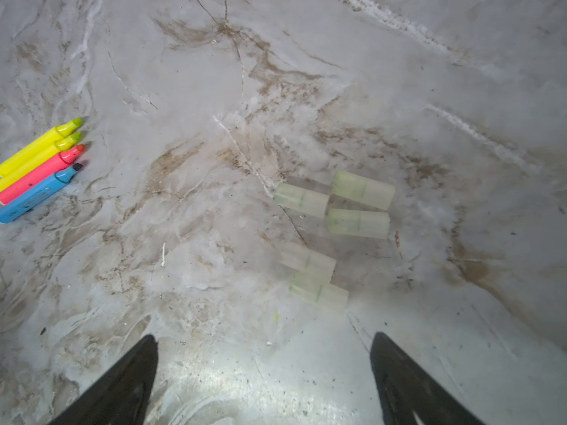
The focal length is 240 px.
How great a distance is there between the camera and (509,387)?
0.449ft

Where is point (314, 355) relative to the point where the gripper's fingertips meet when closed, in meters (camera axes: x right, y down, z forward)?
(0.028, 0.038, 0.065)

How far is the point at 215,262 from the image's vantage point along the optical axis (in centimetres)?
18.2

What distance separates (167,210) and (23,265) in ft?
0.607

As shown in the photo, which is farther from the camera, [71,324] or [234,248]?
[71,324]

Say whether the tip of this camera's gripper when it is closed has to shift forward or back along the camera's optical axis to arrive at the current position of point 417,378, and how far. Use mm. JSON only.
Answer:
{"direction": "back", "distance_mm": 21}

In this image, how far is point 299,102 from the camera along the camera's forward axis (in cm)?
18.4

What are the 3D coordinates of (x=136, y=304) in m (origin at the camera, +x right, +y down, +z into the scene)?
(-0.126, 0.073, 0.193)

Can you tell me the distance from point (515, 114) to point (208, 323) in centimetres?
23.6

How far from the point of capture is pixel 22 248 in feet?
0.764

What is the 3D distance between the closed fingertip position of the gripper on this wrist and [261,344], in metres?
0.082

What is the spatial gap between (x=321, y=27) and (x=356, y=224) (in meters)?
0.148

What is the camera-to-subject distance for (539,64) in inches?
6.04

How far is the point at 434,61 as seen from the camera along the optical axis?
167 millimetres

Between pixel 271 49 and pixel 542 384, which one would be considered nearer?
pixel 542 384

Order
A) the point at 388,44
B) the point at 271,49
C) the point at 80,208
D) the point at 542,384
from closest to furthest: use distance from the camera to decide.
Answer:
the point at 542,384, the point at 388,44, the point at 271,49, the point at 80,208

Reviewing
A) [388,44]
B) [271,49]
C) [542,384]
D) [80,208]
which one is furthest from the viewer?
[80,208]

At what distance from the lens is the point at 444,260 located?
150mm

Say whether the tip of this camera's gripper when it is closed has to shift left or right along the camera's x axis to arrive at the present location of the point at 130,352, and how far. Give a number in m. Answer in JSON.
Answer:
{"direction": "left", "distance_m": 0.043}

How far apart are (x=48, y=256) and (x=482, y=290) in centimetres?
35.9

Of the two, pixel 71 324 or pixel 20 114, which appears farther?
pixel 20 114

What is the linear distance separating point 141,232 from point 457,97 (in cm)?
25.4

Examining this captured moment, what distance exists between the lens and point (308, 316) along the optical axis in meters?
0.162

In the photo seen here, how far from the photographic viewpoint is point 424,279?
0.151 meters

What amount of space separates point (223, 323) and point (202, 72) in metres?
0.200

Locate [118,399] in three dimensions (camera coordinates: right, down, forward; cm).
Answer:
(-4.9, 5.2, 6.7)

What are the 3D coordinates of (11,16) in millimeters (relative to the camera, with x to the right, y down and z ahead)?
(-370, -250, 292)
